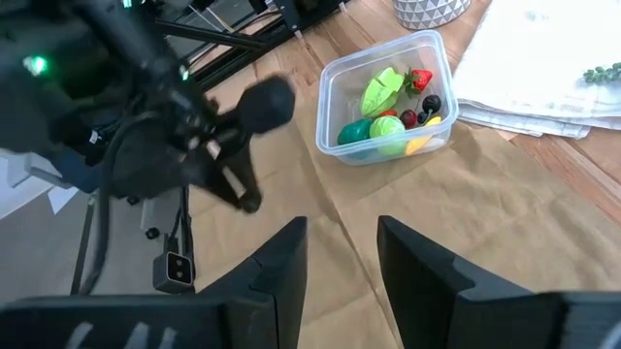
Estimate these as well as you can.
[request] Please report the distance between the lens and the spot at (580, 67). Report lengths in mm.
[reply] 356 mm
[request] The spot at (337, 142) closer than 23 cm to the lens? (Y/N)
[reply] N
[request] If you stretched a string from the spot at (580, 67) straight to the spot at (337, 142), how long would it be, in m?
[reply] 0.295 m
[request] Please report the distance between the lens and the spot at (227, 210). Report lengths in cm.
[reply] 49.3 cm
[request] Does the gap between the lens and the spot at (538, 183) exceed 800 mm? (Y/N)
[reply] N
